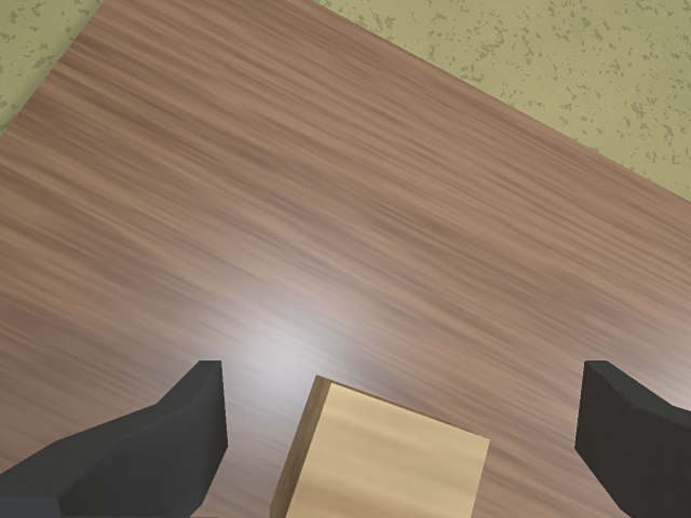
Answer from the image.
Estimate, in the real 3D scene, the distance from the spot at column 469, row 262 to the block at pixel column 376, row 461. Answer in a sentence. They're about 71 mm apart.
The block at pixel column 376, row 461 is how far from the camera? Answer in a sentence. It's 89 mm away.
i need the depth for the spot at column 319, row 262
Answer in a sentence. That's 132 mm.
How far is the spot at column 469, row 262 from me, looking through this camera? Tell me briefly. About 139 mm from the camera.
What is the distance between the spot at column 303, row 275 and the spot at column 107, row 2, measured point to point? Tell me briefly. Around 104 mm.
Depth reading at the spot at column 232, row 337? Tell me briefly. Close to 124 mm.
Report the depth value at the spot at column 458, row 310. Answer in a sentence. I'd estimate 135 mm.
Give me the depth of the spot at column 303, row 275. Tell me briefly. 130 mm or so.
